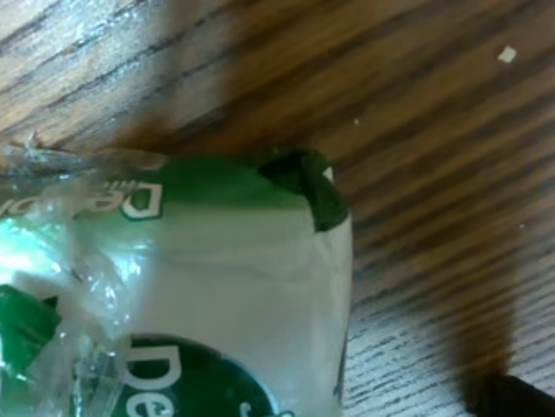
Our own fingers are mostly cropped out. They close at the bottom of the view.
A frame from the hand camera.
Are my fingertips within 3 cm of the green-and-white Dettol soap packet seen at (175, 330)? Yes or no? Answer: No.
